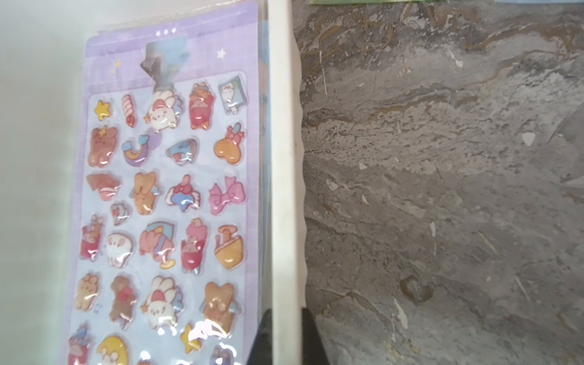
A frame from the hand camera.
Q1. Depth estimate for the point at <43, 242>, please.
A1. Around 15.6 cm

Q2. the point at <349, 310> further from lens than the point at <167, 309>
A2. Yep

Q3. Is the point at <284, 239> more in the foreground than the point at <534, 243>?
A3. Yep

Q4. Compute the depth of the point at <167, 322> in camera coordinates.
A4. Around 13.3 cm

